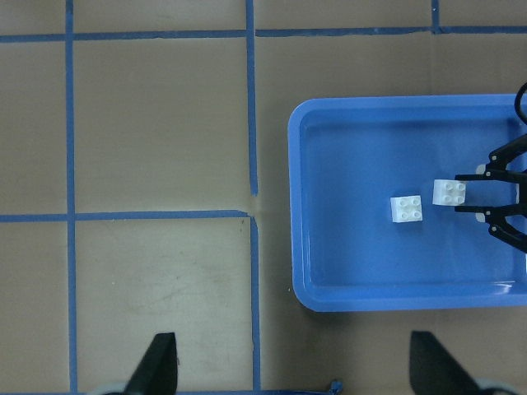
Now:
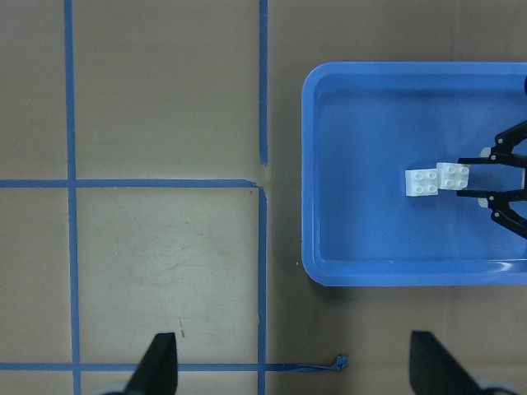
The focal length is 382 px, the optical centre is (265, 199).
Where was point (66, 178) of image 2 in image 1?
[65, 212]
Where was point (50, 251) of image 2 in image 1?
[50, 282]
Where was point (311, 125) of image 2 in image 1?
[298, 157]
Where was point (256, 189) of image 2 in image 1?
[247, 219]
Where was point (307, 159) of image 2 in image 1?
[295, 189]
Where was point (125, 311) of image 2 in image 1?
[122, 340]
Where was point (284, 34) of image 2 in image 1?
[271, 72]
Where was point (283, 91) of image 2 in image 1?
[271, 125]
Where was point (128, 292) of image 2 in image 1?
[125, 321]
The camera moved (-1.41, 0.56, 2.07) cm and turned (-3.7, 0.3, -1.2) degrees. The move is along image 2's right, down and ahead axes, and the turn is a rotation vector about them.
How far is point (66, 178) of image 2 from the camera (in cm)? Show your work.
Match in image 1: (65, 212)
Lens distortion: small
Corrected for the turn = (65, 212) rotated by (3.7, -0.3, 1.2) degrees = (62, 183)
Parallax in y = 183 - 178 = 5 px, too small to triangulate
Depth by eye ≈ 47.9 cm
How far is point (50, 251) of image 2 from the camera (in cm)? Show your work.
Match in image 1: (50, 282)
Lens distortion: small
Corrected for the turn = (50, 282) rotated by (3.7, -0.3, 1.2) degrees = (48, 252)
Parallax in x = 48 - 50 = -2 px, too small to triangulate
Depth by eye ≈ 48.5 cm
